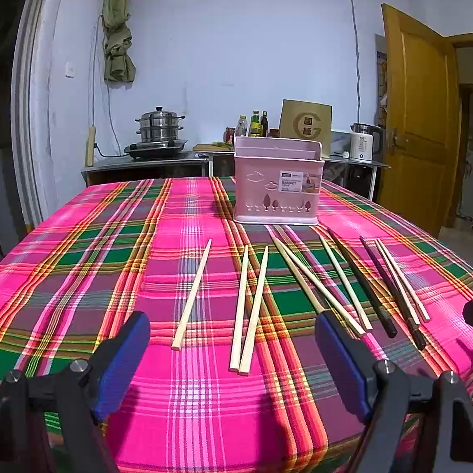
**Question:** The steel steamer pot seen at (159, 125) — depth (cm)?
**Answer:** 129.2

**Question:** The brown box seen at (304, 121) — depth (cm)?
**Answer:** 119.1

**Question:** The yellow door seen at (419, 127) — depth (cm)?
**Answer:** 124.4

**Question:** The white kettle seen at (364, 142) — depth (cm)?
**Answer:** 123.3

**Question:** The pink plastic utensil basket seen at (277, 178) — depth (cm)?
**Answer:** 37.8

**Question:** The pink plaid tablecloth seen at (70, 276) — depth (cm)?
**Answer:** 25.9

